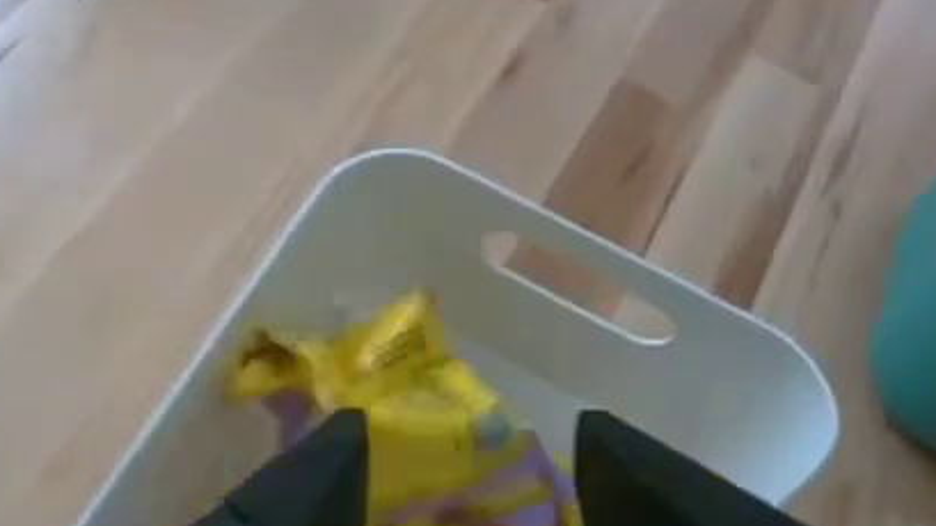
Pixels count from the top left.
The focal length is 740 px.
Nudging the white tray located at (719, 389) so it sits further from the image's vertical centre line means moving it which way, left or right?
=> Right
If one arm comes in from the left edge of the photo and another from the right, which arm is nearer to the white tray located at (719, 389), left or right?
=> Right
